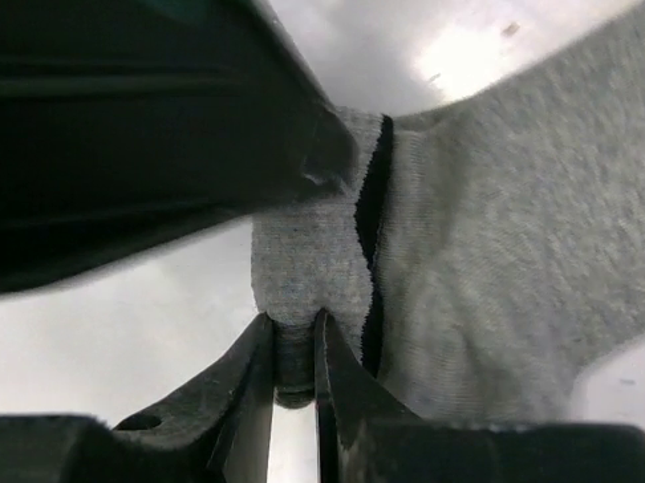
The roll seen at column 311, row 259 to the point at column 15, row 29, how far in centimetres? Answer in JSON. -> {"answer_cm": 9.1}
The point at column 89, row 410 to the point at column 98, row 187, how far in centimetres? Answer in JSON. -> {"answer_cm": 15.9}
The point at column 581, row 157 to the point at column 617, row 1, how far in centimetres? Answer in JSON. -> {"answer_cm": 4.2}
The point at column 258, row 437 to the point at column 629, row 117, how far in centimetres? Answer in JSON. -> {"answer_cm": 12.3}
Estimate how far from the lens the roll seen at column 311, row 259 is. (in centimetres) Answer in JSON. -> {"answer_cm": 14.1}
From where the camera sits, does the point at column 581, row 157 lie nearer than the point at column 15, row 29? Answer in JSON. -> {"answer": false}
How much deeper does the point at column 89, row 410 sit in the image than the point at column 258, row 437 in centimetres? Answer in JSON. -> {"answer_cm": 10.4}
Depth of the point at column 617, row 1 from the viewer in centimetres? Answer in JSON. -> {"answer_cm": 14.2}
